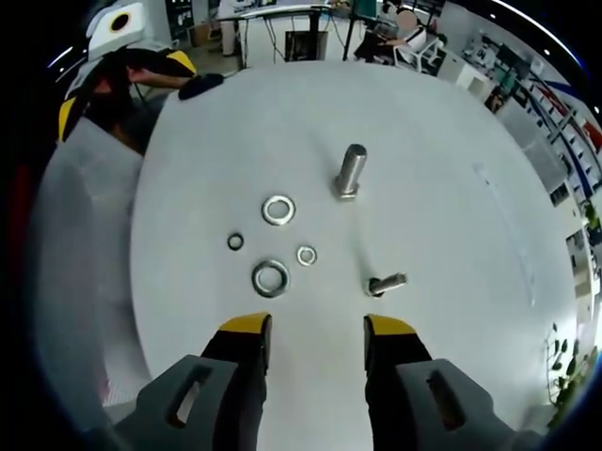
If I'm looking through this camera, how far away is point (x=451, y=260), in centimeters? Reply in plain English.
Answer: The distance from the camera to point (x=451, y=260) is 19.4 centimeters.
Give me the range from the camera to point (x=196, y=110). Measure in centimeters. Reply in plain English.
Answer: In camera coordinates, point (x=196, y=110) has a depth of 28.4 centimeters.
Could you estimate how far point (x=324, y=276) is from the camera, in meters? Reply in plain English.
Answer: In this image, the depth of point (x=324, y=276) is roughly 0.181 meters.
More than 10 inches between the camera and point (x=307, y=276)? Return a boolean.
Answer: false
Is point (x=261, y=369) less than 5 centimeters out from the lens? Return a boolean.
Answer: false
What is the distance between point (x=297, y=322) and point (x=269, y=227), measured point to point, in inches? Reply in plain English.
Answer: The segment joining point (x=297, y=322) and point (x=269, y=227) has a length of 3.8 inches.
